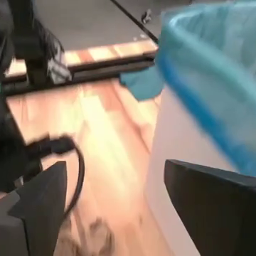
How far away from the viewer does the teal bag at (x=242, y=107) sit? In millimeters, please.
143 mm
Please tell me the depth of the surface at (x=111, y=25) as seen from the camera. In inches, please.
105.7 in
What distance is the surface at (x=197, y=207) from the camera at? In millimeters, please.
80 mm
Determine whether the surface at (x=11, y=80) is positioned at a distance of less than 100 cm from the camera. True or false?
true
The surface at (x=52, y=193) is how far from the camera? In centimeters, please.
8.0 cm
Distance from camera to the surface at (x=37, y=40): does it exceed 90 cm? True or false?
false
